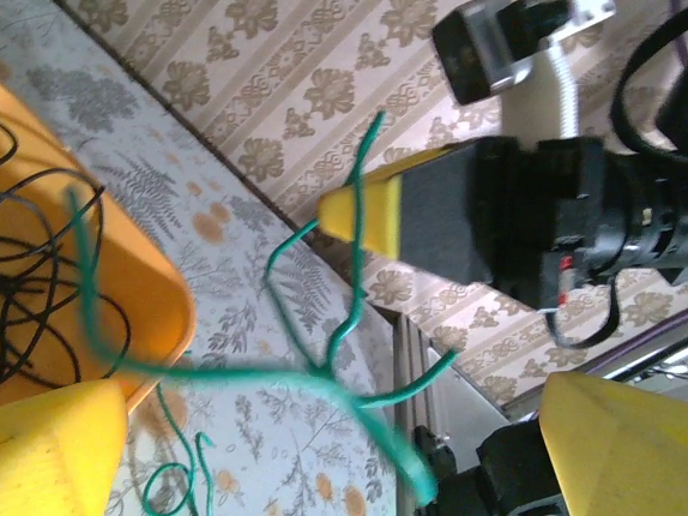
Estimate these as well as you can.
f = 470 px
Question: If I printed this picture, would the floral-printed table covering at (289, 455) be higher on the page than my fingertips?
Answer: no

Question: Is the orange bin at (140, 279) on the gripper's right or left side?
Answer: left

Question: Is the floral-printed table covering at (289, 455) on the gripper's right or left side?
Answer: left

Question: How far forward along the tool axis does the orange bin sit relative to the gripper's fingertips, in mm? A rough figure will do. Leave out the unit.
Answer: 211

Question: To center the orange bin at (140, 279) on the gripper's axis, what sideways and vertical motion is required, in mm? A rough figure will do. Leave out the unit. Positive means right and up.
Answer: [-132, -104]

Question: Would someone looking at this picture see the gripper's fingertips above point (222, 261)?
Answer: no

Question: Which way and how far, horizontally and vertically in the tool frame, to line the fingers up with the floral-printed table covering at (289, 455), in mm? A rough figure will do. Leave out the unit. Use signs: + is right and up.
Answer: [-32, -270]

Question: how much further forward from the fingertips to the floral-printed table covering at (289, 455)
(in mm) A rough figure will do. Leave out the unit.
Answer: 199

